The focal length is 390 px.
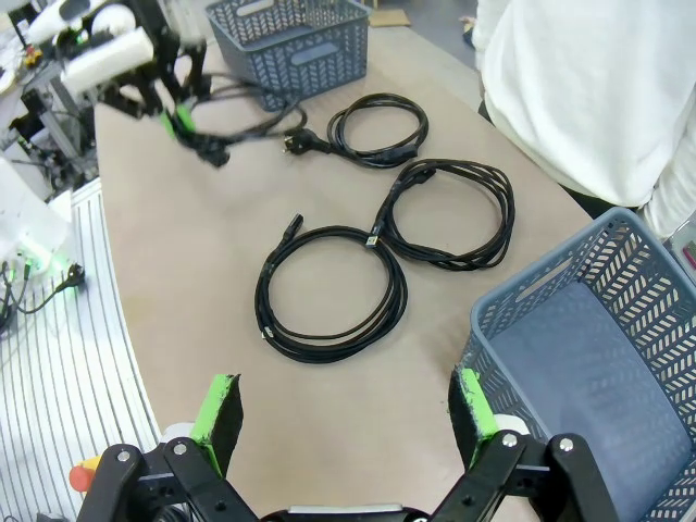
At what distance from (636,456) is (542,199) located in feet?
1.150

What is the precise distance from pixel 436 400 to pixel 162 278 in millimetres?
360

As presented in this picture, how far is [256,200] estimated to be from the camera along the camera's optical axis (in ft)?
1.702

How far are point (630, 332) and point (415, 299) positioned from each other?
0.857ft

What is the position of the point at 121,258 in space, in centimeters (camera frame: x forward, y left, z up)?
(49.0, 31.8, 1.6)

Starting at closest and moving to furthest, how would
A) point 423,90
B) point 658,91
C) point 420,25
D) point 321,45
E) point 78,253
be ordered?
point 658,91 → point 321,45 → point 423,90 → point 78,253 → point 420,25

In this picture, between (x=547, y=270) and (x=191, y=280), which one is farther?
(x=191, y=280)

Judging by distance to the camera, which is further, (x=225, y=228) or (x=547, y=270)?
(x=225, y=228)

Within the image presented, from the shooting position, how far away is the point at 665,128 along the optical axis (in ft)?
1.158

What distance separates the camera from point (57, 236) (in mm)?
673

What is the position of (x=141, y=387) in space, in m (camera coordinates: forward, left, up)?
(0.537, 0.321, -0.184)

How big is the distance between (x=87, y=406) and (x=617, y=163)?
2.865ft

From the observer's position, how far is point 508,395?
273 millimetres

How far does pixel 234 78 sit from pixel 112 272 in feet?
1.432

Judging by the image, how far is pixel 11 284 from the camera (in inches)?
23.01

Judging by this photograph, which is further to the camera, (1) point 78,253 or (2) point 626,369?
(1) point 78,253

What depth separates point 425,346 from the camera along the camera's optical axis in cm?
40.1

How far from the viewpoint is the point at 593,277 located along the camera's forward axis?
39.8 cm

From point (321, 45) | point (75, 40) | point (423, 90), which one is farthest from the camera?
point (423, 90)

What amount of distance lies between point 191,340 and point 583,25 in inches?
23.74

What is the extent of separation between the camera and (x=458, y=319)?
16.29 inches

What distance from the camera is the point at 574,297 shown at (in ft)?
1.341

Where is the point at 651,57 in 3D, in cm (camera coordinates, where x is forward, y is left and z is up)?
(30.6, -35.1, 24.6)
